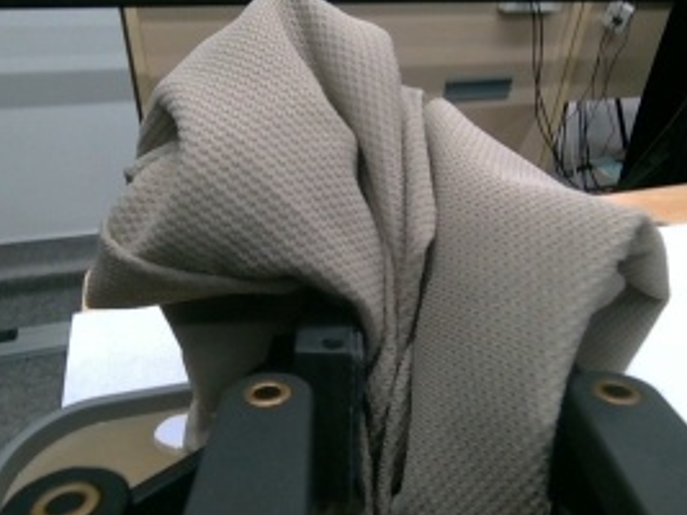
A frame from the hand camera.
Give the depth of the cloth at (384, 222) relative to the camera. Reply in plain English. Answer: The estimated depth of the cloth at (384, 222) from the camera is 8.9 centimeters.
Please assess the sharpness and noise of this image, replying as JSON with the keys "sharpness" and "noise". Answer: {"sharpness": "slightly soft", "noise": "some visible grain"}
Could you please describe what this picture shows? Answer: A crumpled grey-beige cloth is seen up close between the dark parts of a gripper, with a white surface, cabinet-like panels and hanging cables in the background.
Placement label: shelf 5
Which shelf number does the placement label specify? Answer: Shelf 5
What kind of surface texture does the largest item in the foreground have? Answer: A woven, bumpy texture
